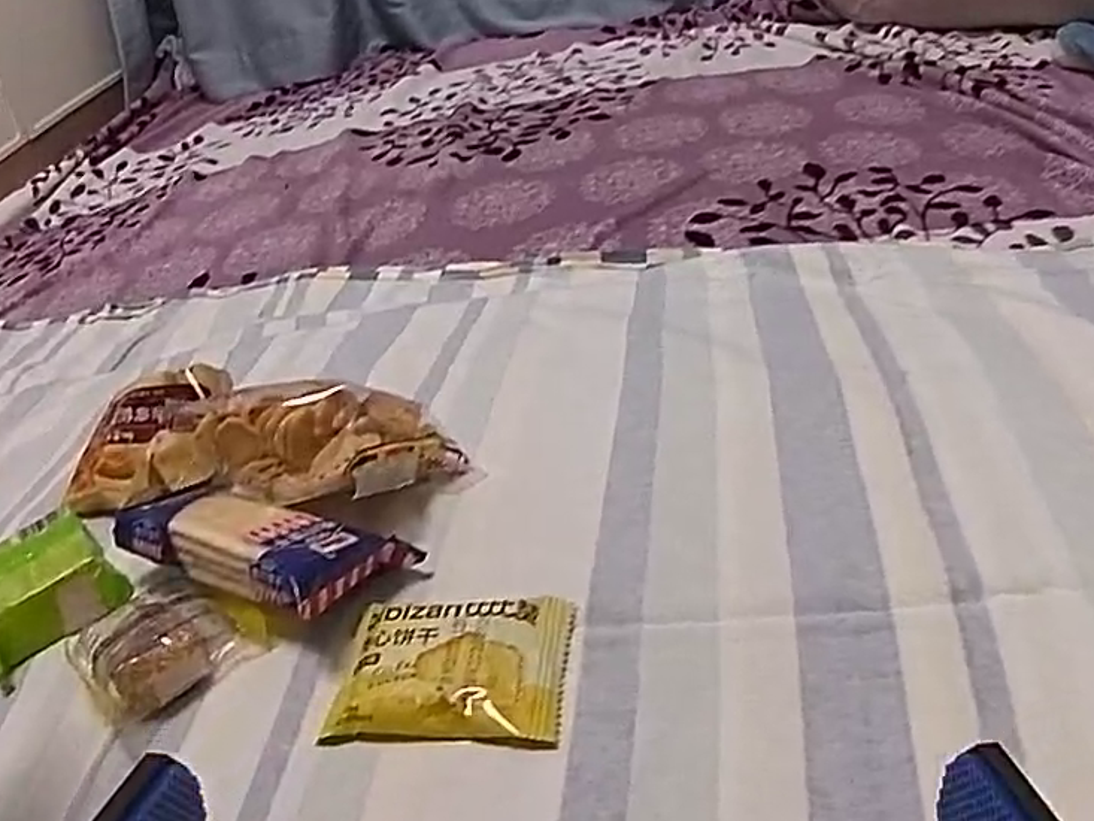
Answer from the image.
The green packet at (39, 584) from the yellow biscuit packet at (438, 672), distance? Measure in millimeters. 178 mm
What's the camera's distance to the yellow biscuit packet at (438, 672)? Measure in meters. 0.263 m
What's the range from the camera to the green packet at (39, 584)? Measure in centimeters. 31.6 cm
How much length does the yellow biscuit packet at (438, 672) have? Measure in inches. 2.6 in
